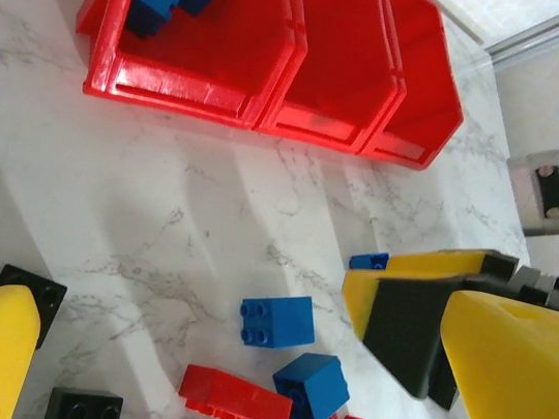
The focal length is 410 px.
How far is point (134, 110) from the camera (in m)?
0.272
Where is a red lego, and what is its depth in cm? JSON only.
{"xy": [217, 394], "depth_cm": 22.6}
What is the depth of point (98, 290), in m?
0.231
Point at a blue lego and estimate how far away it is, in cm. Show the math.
Pixel: (280, 322)
Edge pixels: (244, 324), (313, 321)
Size in pixels = √((313 − 244)² + (324 − 321)²) = 69 px
Real size ≈ 4.8 cm
Depth = focal length × real size / size in pixels = 410 × 4.8 / 69 = 28.5 cm
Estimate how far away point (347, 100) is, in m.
0.364
